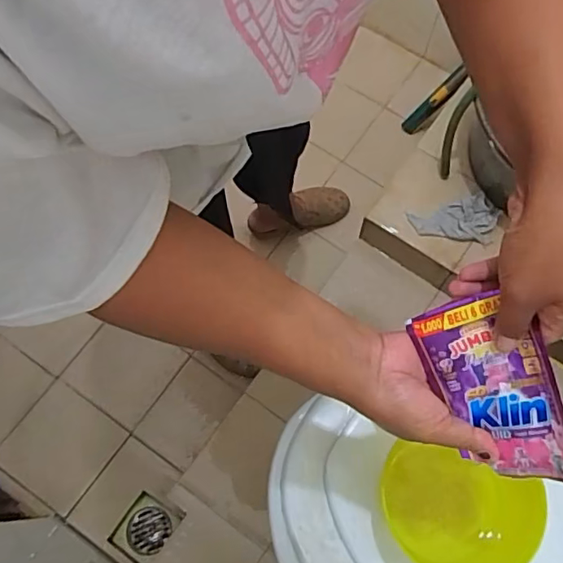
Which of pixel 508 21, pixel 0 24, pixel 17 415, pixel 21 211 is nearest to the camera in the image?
pixel 0 24

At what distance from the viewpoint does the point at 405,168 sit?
3.883 feet

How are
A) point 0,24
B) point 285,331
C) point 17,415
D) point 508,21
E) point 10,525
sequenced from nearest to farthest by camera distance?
point 0,24 → point 508,21 → point 285,331 → point 10,525 → point 17,415

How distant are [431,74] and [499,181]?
2.094ft

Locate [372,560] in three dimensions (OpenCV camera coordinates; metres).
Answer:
(0.099, 0.303, 0.579)

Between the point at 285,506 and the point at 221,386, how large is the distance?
584 mm

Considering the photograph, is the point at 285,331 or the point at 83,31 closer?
the point at 83,31

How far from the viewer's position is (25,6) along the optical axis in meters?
0.150

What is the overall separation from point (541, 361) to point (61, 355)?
1051 millimetres

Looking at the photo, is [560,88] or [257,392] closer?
[560,88]

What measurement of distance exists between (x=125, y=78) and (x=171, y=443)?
105.0 centimetres

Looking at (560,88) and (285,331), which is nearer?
(560,88)

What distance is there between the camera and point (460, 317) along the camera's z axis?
38.4 cm

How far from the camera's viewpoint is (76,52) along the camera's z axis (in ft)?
0.547

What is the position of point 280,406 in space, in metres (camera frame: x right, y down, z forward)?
(-0.001, 0.240, 1.037)

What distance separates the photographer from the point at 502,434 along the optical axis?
15.28 inches

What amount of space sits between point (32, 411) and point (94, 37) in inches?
44.75

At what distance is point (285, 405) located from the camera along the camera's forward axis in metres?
1.038

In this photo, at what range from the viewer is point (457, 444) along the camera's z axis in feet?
1.276

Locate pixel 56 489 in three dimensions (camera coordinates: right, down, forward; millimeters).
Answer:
(-401, 373, 977)

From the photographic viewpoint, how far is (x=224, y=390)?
118.4cm

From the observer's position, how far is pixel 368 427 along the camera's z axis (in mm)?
645

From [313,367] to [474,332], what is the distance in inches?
4.68
